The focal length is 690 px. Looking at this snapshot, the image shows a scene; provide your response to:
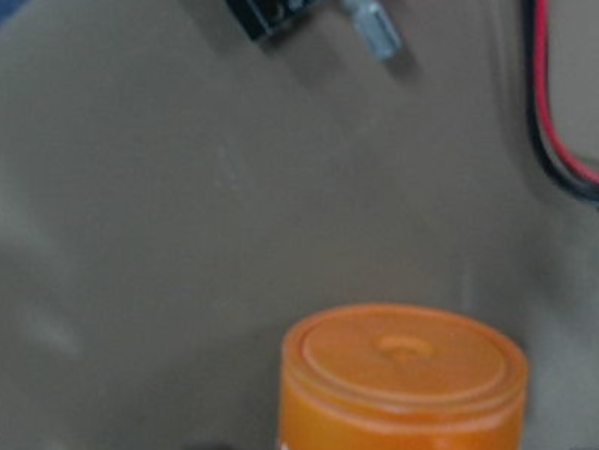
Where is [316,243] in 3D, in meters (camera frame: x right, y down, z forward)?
(0.004, 0.004, 0.149)

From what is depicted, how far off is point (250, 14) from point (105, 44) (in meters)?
0.028

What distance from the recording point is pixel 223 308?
0.490 ft

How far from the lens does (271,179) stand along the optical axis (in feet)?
0.472

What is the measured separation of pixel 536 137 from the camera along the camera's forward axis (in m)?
0.150

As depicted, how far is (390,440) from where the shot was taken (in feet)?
0.369

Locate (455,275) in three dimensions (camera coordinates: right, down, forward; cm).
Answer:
(3.5, 1.1, 15.6)

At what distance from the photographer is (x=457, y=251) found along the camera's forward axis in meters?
0.155

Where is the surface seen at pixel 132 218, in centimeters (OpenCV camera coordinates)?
(-3.4, -0.1, 14.1)

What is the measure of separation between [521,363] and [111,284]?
0.084m

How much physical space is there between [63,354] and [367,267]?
0.219ft

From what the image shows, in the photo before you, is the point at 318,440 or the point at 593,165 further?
the point at 593,165

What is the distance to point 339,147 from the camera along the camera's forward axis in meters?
0.144

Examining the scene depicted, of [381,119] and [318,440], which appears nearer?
[318,440]

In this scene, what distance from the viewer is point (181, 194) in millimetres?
142

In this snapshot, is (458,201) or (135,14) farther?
(458,201)

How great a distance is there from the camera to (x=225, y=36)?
135 millimetres

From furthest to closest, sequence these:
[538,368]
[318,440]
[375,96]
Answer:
[538,368]
[375,96]
[318,440]

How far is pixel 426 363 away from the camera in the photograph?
0.414ft

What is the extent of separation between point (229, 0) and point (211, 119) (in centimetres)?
2.3

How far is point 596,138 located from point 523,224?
0.025m

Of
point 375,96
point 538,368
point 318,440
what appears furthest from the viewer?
point 538,368

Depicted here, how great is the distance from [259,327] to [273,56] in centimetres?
5.8
